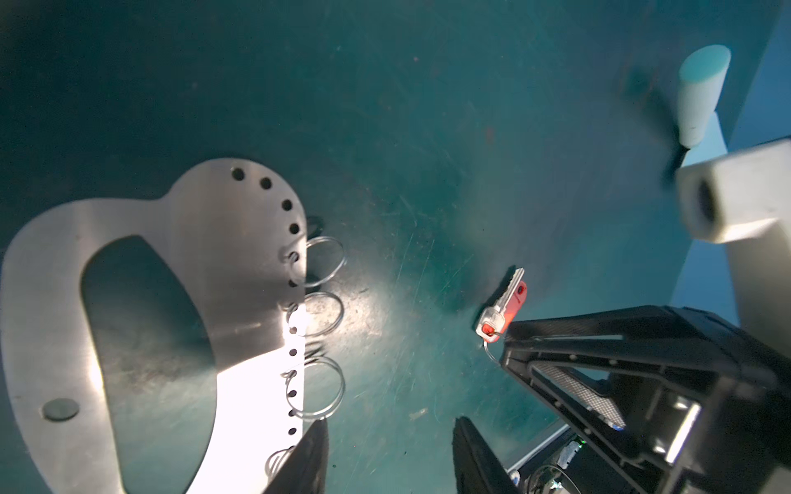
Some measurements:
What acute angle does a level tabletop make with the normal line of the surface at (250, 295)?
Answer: 89 deg
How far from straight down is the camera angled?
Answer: 36 deg
